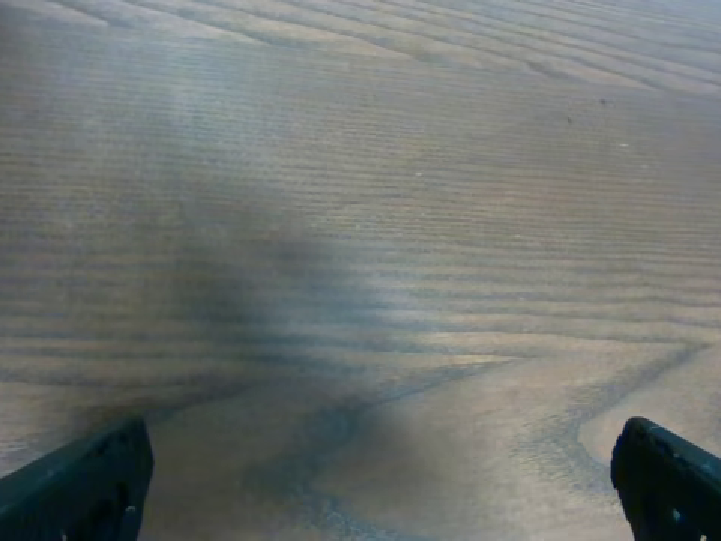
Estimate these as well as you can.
1. What distance separates point x=78, y=126 from the camera?
(A) 77 mm
(B) 356 mm
(C) 128 mm
(D) 214 mm
(D)
2. What distance separates point x=499, y=235 from the camera?
(A) 241 mm
(B) 115 mm
(A)
3. What distance separates point x=292, y=362 from the camera?
(A) 90 mm
(B) 43 mm
(C) 189 mm
(C)
4. What distance separates point x=26, y=259 from the camera?
(A) 97 mm
(B) 52 mm
(C) 184 mm
(C)
